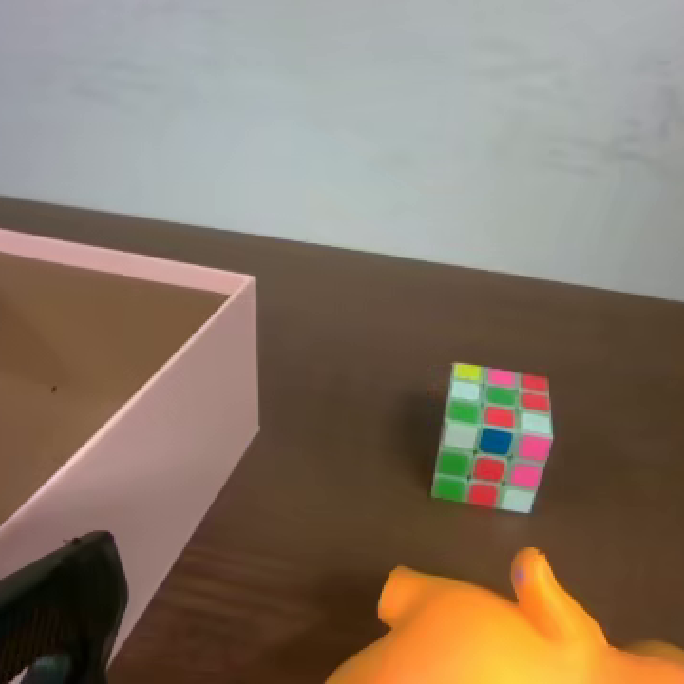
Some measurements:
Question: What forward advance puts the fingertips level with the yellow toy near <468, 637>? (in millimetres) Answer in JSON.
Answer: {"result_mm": 73}

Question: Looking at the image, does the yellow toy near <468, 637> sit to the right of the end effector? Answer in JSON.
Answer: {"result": true}

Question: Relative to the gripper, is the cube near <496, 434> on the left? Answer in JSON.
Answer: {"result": false}

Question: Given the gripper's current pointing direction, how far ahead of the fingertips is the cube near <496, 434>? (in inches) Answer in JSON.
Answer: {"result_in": 7.7}

